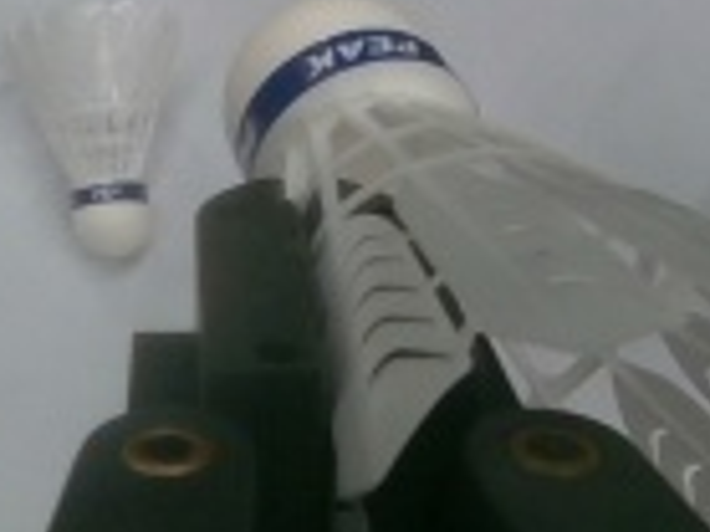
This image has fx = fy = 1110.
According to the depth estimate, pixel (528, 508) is 68 millimeters from the camera.
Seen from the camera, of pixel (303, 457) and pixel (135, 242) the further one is pixel (135, 242).
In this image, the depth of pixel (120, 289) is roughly 367 millimeters.
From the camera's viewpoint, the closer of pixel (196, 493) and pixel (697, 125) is pixel (196, 493).
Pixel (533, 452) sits 75 millimeters from the camera.
